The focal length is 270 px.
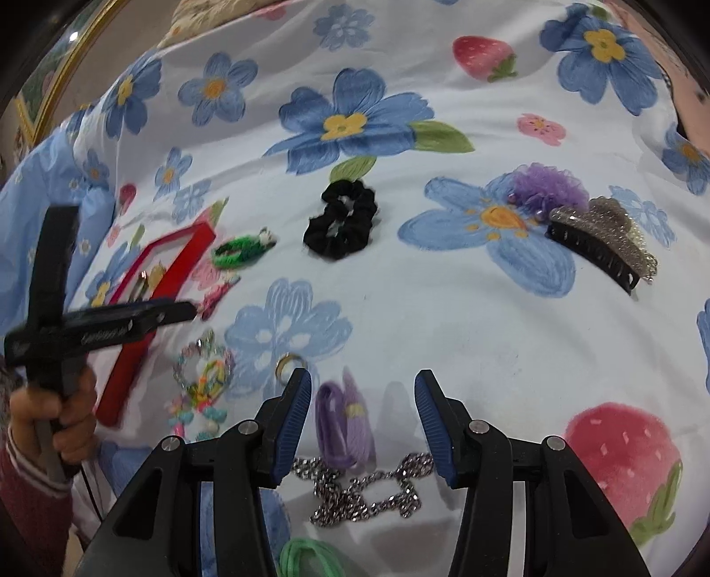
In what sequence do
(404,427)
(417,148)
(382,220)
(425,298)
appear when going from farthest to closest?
(417,148) > (382,220) > (425,298) > (404,427)

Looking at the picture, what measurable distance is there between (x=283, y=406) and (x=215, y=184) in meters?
0.460

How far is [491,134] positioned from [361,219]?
249 mm

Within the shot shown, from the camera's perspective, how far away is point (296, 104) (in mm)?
390

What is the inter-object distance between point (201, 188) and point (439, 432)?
52.6cm

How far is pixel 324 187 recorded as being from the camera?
0.954 ft

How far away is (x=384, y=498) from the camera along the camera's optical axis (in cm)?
11.3

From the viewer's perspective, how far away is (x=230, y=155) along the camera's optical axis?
0.430 metres

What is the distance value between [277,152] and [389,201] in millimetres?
270

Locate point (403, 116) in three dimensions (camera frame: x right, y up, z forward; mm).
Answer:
(66, 289, 343)

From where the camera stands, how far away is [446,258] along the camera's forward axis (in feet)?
0.606

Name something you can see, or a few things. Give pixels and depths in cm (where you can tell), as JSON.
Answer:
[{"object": "green hair tie", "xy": [306, 559]}, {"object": "gold ring", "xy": [287, 359]}, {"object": "tray", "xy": [178, 266], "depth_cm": 27.6}, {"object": "silver chain", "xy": [364, 493]}, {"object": "purple hair tie", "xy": [340, 422]}]

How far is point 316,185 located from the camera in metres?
0.296

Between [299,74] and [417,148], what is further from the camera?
[299,74]

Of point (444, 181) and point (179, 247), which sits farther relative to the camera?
point (179, 247)

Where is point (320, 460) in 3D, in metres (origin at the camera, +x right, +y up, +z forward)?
(-0.022, -0.086, 0.133)

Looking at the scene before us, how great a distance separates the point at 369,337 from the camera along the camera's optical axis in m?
0.171

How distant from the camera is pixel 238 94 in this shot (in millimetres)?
369
